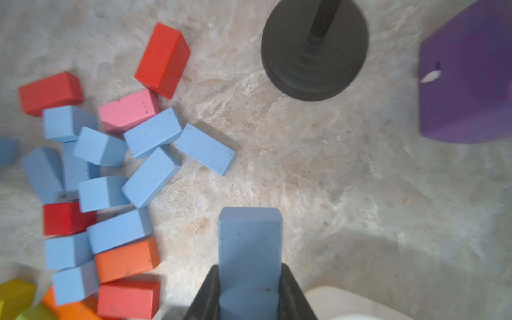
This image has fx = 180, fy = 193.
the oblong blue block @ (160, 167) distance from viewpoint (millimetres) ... 199
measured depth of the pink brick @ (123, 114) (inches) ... 8.0
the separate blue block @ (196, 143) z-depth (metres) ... 0.198
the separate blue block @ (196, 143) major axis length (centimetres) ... 6.3
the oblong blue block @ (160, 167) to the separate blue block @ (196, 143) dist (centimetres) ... 4.6
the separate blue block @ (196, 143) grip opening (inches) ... 1.1
